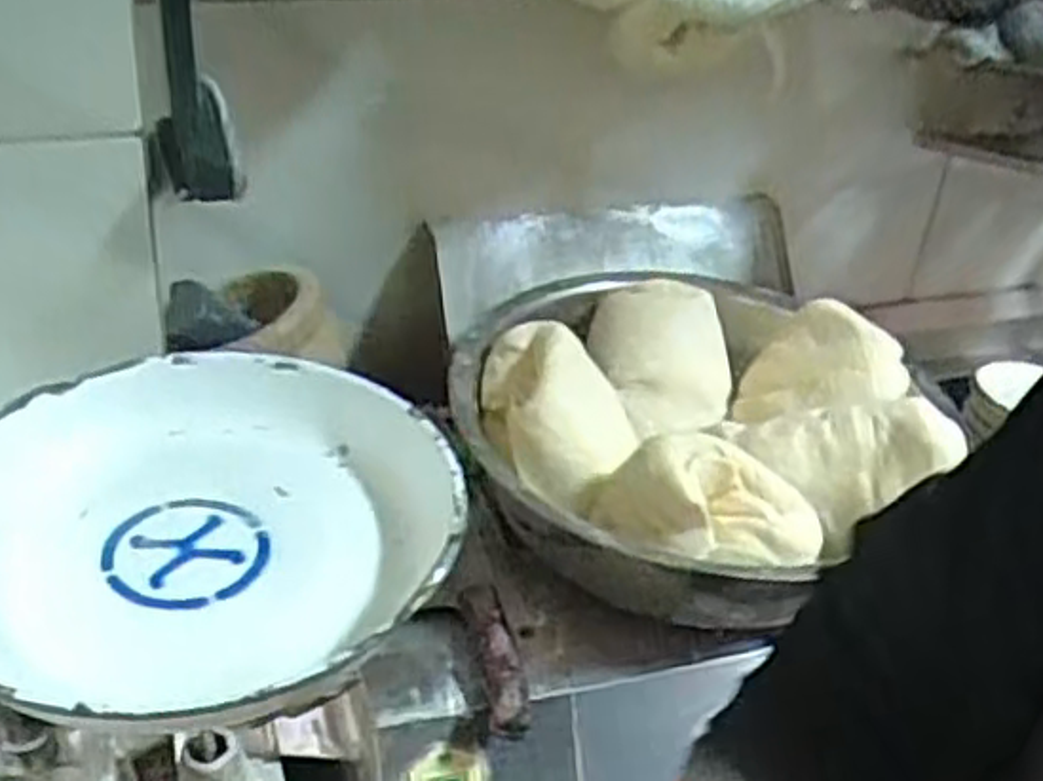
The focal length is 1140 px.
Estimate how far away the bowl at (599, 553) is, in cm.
86.5
